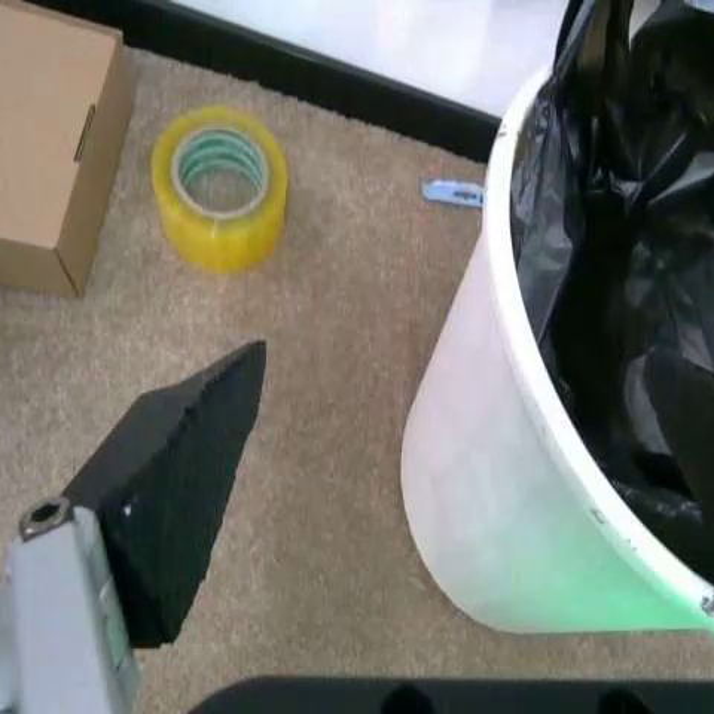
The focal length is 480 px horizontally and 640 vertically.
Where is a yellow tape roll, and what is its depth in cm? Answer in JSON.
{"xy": [213, 137], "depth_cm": 47.5}
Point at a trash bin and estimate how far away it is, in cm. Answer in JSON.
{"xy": [524, 531], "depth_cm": 25.8}
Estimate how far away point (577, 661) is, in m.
0.43
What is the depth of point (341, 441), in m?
0.44
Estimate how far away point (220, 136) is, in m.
0.48
